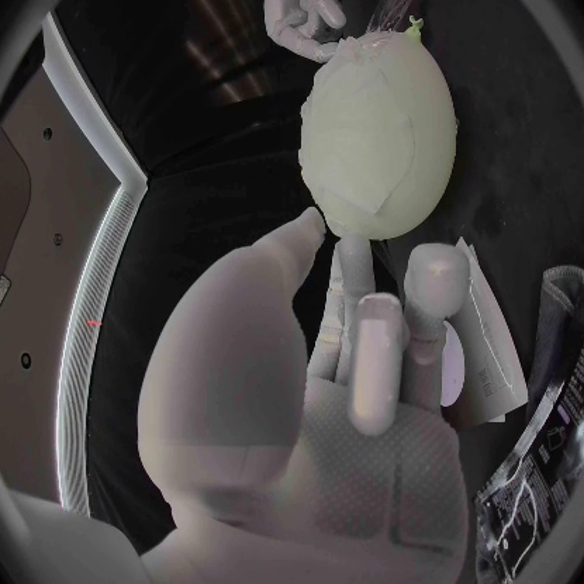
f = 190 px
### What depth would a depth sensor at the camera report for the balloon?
9.4 cm

